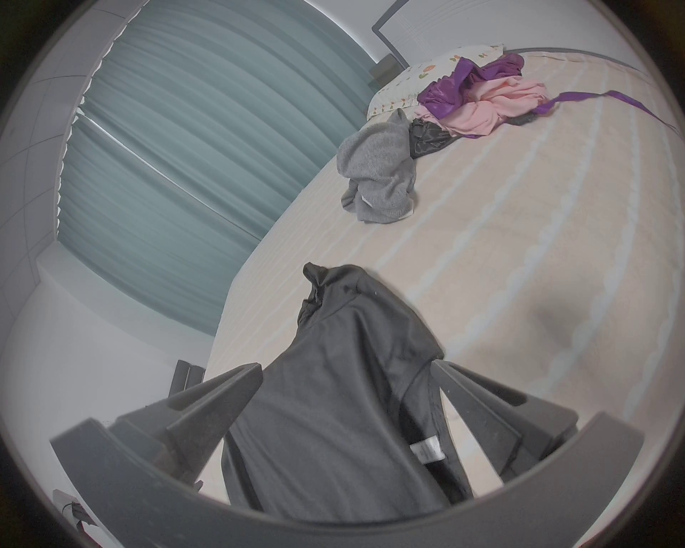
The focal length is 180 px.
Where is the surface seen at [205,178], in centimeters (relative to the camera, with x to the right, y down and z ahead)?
(-104.6, -73.3, 111.5)

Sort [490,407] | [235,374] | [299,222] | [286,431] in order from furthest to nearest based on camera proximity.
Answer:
1. [299,222]
2. [286,431]
3. [235,374]
4. [490,407]

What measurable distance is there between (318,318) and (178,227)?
1.754 meters

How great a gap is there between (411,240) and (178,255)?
2.008 metres

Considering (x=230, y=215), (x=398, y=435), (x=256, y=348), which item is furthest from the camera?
(x=230, y=215)

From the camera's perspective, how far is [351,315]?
251 mm

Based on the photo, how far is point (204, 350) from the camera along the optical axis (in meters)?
1.911

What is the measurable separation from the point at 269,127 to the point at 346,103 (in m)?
0.585

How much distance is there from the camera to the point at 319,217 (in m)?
0.557

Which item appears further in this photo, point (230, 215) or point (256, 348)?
point (230, 215)

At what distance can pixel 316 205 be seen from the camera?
0.657m

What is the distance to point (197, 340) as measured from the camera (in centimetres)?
190.7

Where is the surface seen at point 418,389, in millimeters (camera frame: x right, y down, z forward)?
(69, 104, 144)

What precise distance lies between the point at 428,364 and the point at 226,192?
1.628 metres

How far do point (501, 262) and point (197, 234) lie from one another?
1891 millimetres

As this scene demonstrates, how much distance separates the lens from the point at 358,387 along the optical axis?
18.3 cm

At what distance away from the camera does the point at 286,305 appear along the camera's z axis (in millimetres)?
415

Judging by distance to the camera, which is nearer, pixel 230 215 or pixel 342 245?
pixel 342 245

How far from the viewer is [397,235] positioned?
0.270 m

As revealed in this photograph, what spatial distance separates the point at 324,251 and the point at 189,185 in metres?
1.484

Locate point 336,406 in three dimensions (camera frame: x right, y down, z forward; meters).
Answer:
(-0.006, 0.157, 0.191)

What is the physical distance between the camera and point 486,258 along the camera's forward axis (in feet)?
0.522
